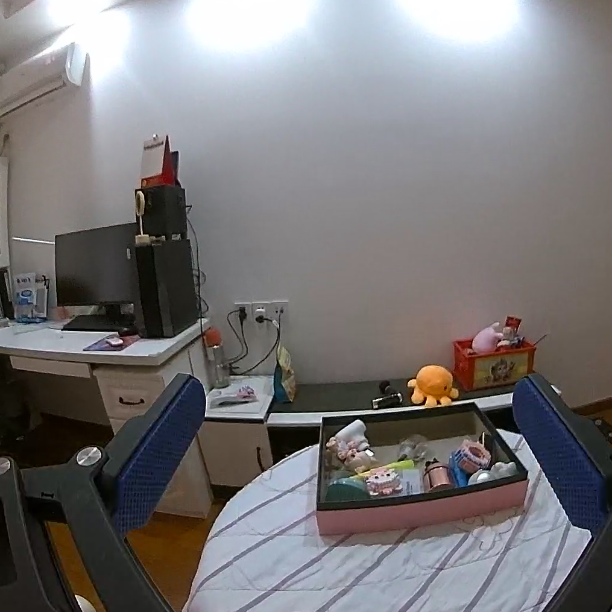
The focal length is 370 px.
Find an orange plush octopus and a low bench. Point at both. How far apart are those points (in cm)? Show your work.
Orange plush octopus: pixel (430, 384), depth: about 134.3 cm
Low bench: pixel (359, 397), depth: about 145.6 cm
Offset across the image: about 27.8 cm
Depth offset = 145.6 - 134.3 = 11.3 cm
Straight-line distance = sqrt(offset across the image^2 + depth offset^2) = sqrt(27.8^2 + 11.3^2) = 30.0 cm
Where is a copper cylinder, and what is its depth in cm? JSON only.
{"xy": [438, 476], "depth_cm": 44.3}
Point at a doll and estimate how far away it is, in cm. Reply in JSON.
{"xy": [348, 451], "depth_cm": 52.6}
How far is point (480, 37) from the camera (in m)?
1.507
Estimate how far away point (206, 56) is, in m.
1.480
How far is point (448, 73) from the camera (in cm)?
152.4
